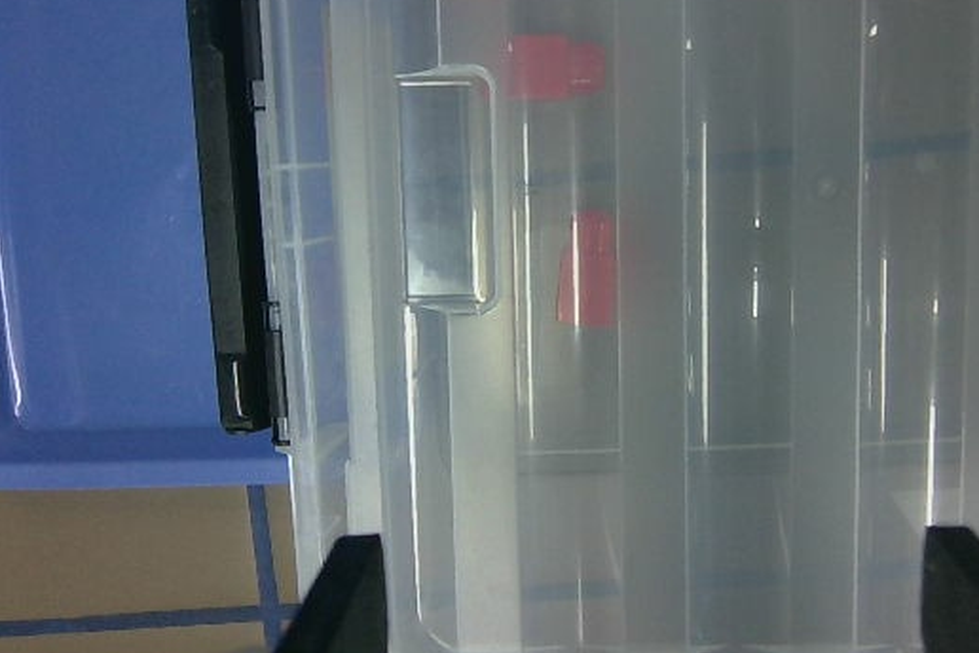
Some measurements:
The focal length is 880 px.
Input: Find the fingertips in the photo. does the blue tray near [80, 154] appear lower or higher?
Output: higher
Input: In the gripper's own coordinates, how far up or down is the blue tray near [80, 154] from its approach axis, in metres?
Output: up: 0.064 metres
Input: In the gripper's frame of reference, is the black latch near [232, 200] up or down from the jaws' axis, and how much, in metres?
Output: up: 0.051 metres
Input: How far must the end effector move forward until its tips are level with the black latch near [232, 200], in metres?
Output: approximately 0.171 metres
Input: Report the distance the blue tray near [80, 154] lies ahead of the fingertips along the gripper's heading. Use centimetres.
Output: approximately 32.3 centimetres
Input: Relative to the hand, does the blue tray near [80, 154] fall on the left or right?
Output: left
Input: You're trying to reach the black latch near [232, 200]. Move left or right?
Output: left
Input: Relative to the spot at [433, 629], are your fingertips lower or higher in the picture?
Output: higher
